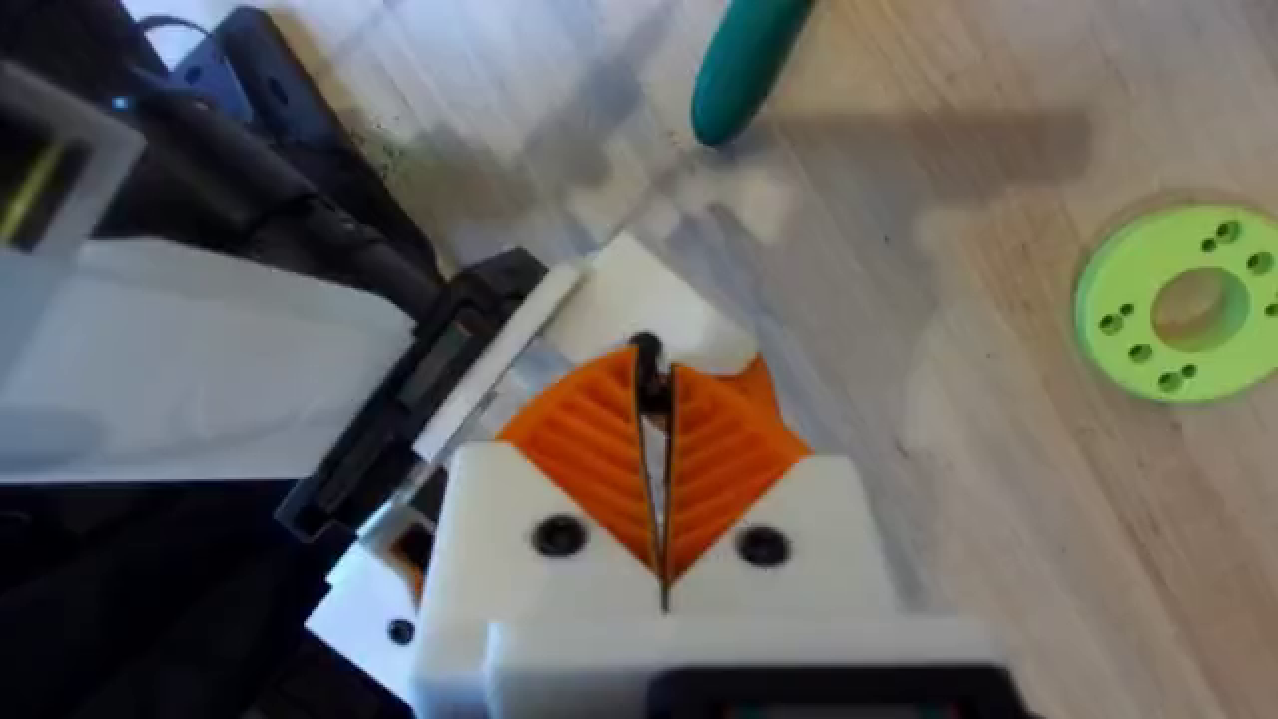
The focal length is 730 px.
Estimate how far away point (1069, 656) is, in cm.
39.5
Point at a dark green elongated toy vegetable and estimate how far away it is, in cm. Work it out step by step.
Pixel: (743, 64)
Endpoints: (707, 47), (776, 81)
Size in pixels = √((776 - 707)² + (81 - 47)²) = 77 px
Real size ≈ 3.5 cm
Distance from the camera = focal length × real size / size in pixels = 730 × 3.5 / 77 = 33.2 cm
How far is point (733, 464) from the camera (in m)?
0.161
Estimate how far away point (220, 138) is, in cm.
21.6
